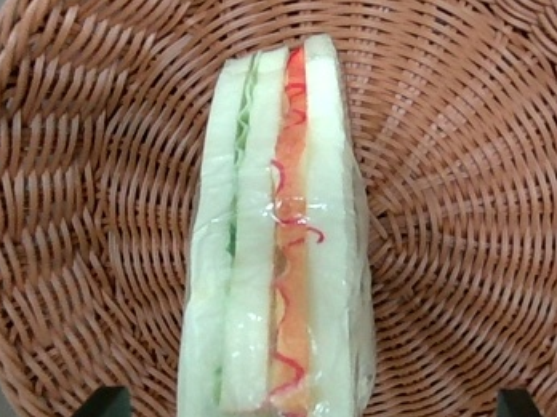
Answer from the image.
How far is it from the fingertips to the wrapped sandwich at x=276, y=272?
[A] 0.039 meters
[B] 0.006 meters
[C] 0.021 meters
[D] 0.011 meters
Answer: A
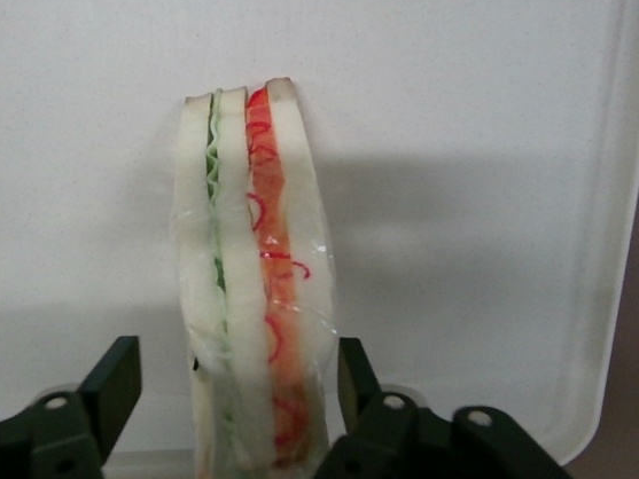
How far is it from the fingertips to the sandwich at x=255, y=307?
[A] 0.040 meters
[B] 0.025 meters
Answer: A
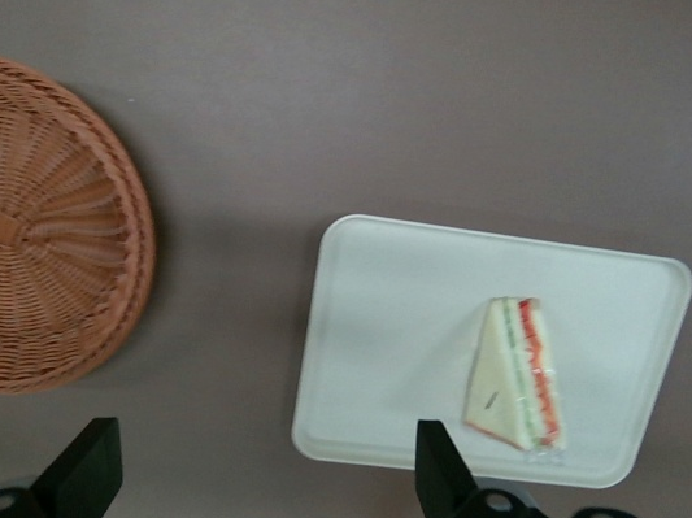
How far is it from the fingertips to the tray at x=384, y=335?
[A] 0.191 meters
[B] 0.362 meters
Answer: B
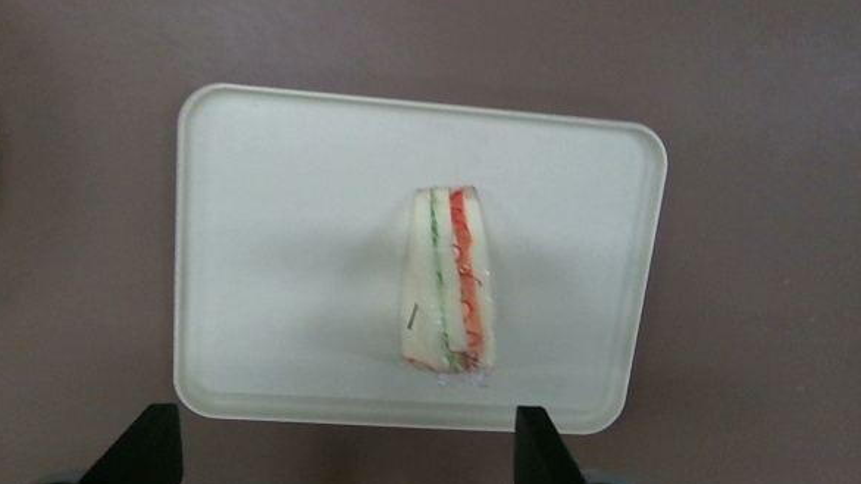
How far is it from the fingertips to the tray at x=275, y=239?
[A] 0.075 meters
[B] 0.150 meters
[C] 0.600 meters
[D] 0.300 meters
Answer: D
